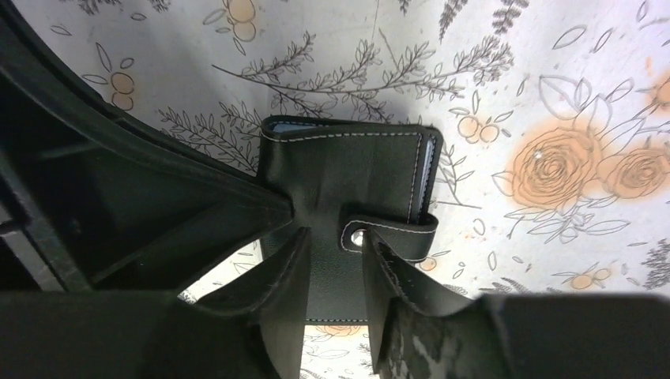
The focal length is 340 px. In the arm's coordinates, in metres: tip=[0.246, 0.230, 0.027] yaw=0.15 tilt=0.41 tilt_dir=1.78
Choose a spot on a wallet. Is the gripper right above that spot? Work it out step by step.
Wallet: at (352, 169)
Spot straight below the gripper: (337, 226)
Gap right in the picture ≈ 0.007 m
Gap up in the picture ≈ 0.028 m
Picture right, in the arm's axes = (cos(yaw), sin(yaw)) = (cos(0.15), sin(0.15)) = (0.989, 0.149)
Picture up, in the arm's axes = (-sin(yaw), cos(yaw)) = (-0.149, 0.989)
Move = gap right × picture right + gap up × picture up = 0.007 × (0.989, 0.149) + 0.028 × (-0.149, 0.989) = (0.003, 0.029) m
New position = tip + move = (0.246, 0.230) + (0.003, 0.029) = (0.249, 0.259) m
Distance to move = √(0.003² + 0.029²) = 0.029 m
Lined up (within 0.02 m)? 0.029 ≥ 0.02, so no
